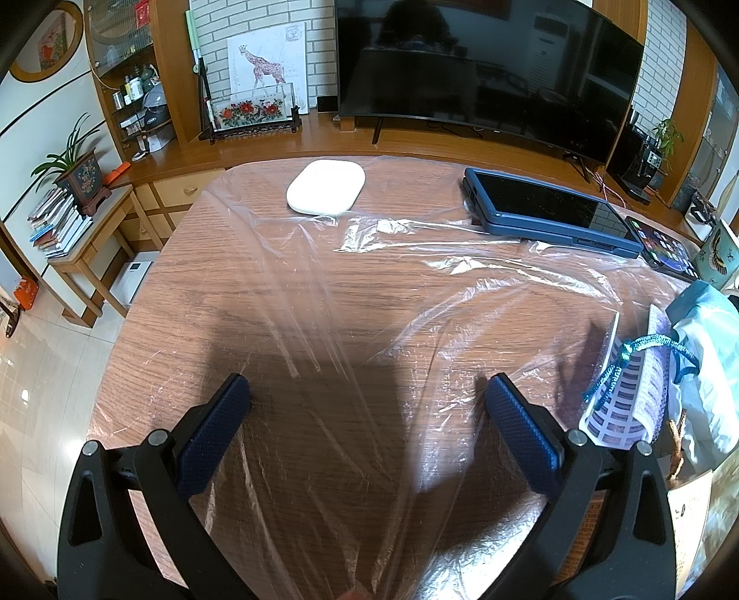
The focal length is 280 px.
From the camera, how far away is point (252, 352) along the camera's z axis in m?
0.120

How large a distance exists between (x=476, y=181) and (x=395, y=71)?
2.991ft

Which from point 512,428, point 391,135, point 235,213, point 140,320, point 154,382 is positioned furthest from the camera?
point 391,135

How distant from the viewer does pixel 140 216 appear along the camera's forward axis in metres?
1.073

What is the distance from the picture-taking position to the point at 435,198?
184mm

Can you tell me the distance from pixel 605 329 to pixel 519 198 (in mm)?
103

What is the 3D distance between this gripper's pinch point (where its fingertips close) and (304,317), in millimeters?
40

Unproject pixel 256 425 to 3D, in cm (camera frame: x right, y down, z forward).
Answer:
(-4.5, 5.1, 10.2)

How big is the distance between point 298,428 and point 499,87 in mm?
1164

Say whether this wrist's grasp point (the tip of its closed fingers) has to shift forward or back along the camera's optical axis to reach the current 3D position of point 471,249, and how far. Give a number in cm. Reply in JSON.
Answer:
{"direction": "forward", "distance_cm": 2.6}

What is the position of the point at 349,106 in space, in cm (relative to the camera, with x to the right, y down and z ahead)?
(-6.5, -71.9, 86.7)

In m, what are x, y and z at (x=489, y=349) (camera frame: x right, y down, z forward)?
(0.057, 0.022, 0.121)

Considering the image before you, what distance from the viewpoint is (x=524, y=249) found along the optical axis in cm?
15.8

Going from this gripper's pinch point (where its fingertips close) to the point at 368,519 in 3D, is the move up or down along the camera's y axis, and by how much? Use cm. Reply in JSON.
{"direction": "down", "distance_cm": 4.5}

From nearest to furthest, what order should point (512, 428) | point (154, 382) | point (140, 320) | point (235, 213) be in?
point (512, 428)
point (154, 382)
point (140, 320)
point (235, 213)

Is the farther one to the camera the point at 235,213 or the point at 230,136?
the point at 230,136

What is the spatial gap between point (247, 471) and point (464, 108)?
1157 mm

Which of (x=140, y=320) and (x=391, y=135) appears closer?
(x=140, y=320)

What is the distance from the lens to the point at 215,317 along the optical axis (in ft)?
0.429

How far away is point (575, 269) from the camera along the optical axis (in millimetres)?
150

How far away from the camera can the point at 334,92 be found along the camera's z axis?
1102mm

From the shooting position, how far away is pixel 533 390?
10.9 centimetres

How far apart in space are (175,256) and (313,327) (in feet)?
0.381

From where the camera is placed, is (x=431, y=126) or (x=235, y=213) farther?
(x=431, y=126)

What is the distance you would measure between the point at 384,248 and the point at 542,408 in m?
0.114

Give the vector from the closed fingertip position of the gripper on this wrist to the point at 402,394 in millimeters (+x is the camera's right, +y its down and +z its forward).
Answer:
(15, 3, -20)

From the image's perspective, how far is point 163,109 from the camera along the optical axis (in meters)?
0.875
